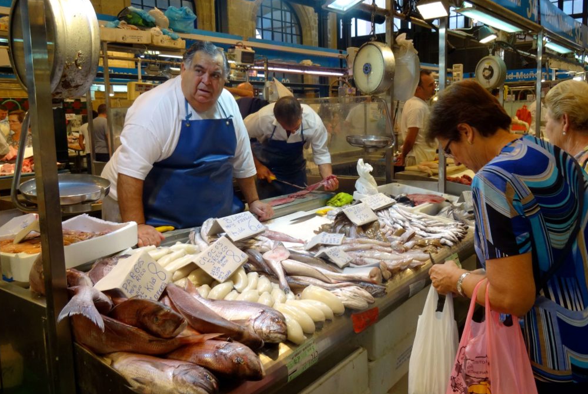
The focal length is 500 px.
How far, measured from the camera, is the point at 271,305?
2.00 m

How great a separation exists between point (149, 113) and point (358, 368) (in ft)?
6.51

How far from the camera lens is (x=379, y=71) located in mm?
4504

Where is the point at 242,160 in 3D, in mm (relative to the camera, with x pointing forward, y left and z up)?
(3835, 397, 281)

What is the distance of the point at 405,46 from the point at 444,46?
0.53m

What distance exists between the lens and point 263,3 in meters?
17.2

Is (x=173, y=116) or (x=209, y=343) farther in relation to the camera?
(x=173, y=116)

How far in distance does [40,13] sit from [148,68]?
488cm

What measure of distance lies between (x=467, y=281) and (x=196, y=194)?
6.38 ft

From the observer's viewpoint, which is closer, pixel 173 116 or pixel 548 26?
pixel 173 116

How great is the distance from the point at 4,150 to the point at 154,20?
3057 millimetres

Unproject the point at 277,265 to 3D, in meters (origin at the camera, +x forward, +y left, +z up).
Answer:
(2.37, 0.08, -0.33)

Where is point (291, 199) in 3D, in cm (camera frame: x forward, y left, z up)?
(409, 2, -2)

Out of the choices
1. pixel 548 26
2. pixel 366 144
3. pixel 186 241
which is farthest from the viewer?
pixel 548 26

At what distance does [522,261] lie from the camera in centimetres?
164

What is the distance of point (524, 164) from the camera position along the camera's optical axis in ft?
5.47

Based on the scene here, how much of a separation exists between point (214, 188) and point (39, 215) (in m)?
1.94

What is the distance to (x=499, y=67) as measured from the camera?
7726 mm

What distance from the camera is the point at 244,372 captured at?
1397mm

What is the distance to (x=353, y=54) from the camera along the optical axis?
6.12m

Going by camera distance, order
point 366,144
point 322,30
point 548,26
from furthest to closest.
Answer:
point 322,30
point 548,26
point 366,144

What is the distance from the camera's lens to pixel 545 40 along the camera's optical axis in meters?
7.77

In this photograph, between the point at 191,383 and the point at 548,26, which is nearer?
the point at 191,383
